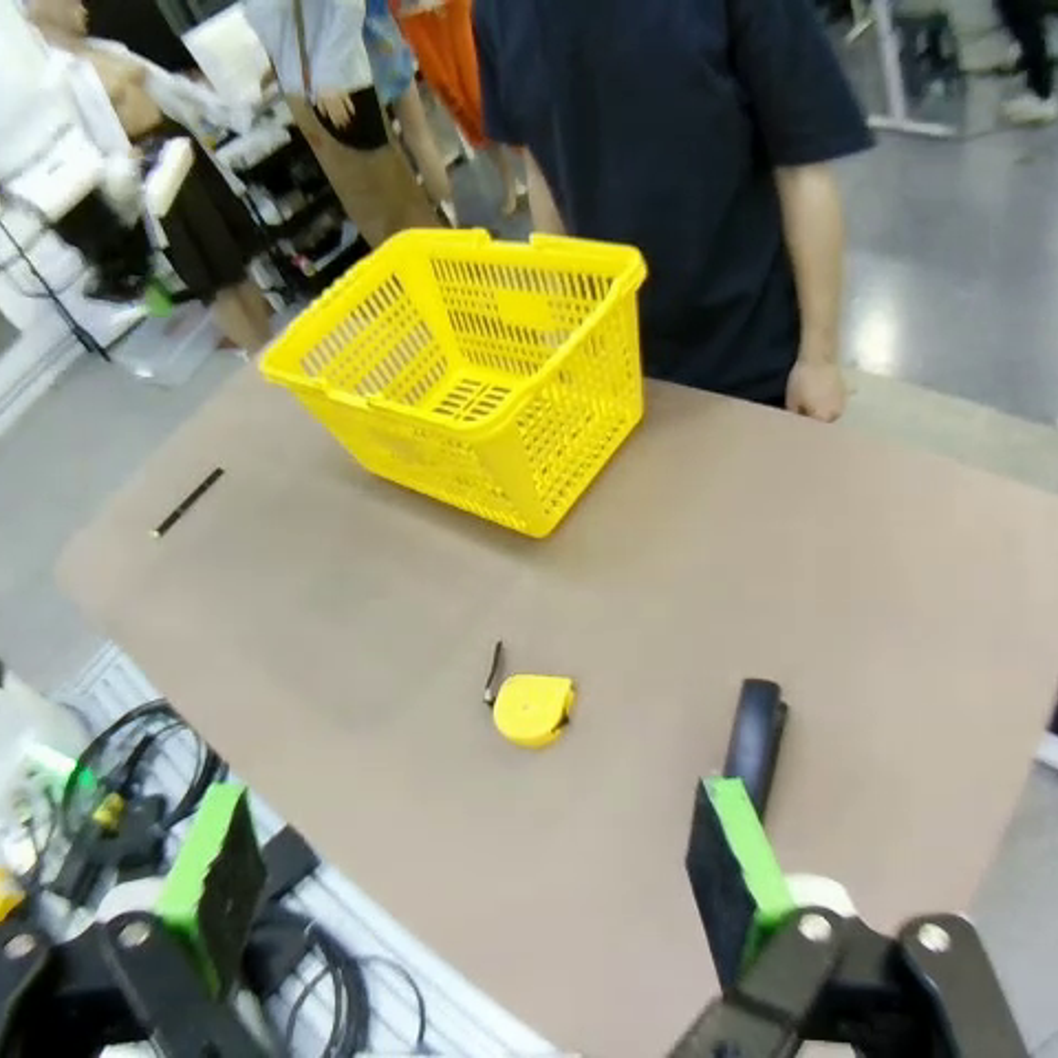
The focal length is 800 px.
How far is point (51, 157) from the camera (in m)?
0.532
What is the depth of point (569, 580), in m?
0.728
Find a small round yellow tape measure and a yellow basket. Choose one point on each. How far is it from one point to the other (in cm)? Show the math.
Small round yellow tape measure: at (530, 710), depth ≈ 63.0 cm
Yellow basket: at (470, 362), depth ≈ 97.0 cm
Difference across the image ≈ 36.1 cm
Depth difference = 97.0 − 63.0 = 34.0 cm
Distance = √(difference across the image² + depth difference²) = √(36.1² + 34.0²) = 49.6 cm
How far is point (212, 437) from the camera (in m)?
1.148
